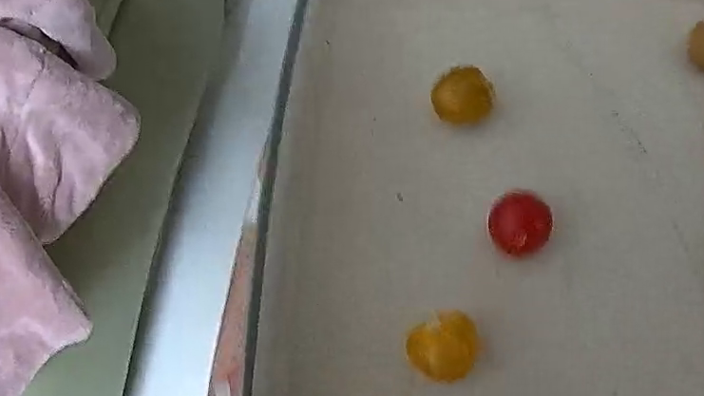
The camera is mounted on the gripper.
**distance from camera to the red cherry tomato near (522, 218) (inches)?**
Roughly 7.1 inches

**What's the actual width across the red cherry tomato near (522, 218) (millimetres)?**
Roughly 21 millimetres

